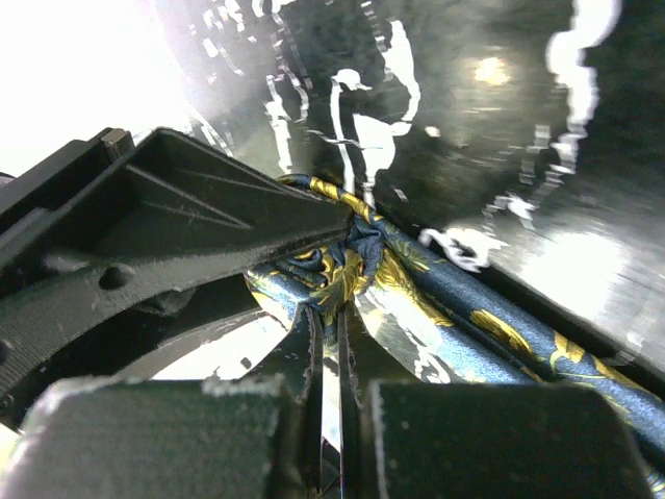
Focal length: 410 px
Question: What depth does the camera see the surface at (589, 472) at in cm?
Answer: 2.9

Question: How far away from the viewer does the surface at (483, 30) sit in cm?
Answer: 7.7

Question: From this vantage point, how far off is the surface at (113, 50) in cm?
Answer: 23.3

